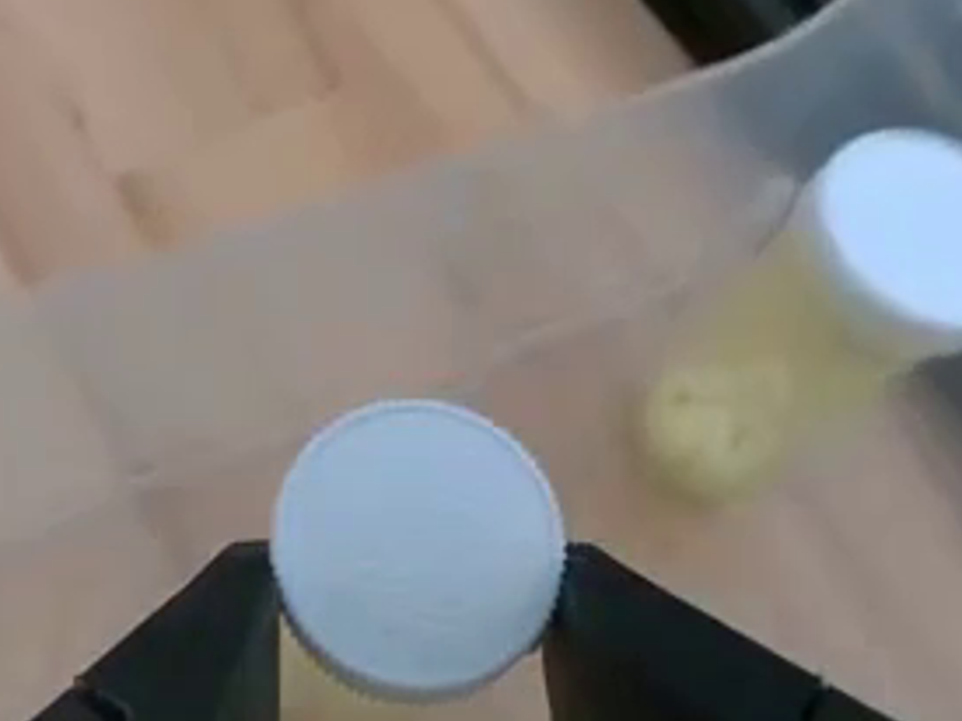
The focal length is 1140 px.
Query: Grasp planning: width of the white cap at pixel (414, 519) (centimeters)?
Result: 2.6 centimeters
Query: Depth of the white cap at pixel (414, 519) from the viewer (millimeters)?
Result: 103 millimeters
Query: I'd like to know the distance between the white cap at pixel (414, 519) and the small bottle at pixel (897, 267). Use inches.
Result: 2.6 inches
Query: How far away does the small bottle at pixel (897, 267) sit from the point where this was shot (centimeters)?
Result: 12.5 centimeters
